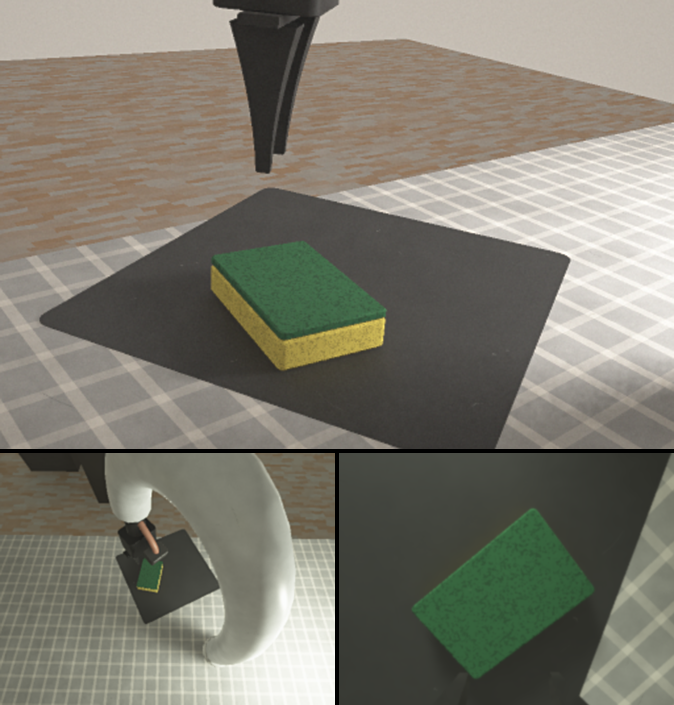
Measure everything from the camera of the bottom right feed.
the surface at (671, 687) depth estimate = 0.240 meters.
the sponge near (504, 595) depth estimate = 0.199 meters.
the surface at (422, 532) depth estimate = 0.218 meters.
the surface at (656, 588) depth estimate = 0.226 meters.
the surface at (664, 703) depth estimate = 0.243 meters.
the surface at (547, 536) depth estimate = 0.192 meters.
